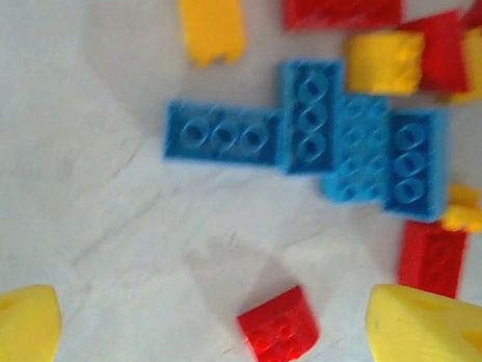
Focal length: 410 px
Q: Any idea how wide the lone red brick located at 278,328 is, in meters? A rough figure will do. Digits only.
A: 0.04
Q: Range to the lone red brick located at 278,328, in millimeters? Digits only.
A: 238
